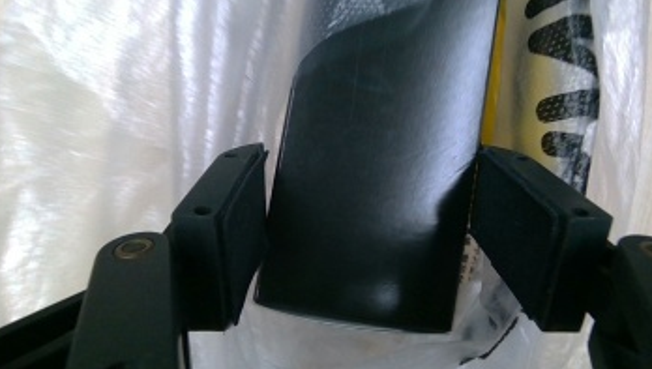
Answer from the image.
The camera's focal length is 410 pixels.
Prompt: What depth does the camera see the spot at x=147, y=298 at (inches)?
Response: around 2.4 inches

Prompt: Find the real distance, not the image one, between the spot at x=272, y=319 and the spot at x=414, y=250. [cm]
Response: around 7.7 centimetres

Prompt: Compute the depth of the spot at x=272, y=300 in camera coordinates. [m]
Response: around 0.093 metres

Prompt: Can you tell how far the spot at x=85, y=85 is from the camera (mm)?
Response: around 158 millimetres

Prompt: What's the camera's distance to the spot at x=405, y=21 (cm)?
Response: around 9.4 centimetres

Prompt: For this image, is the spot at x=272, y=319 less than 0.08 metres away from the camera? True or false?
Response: false

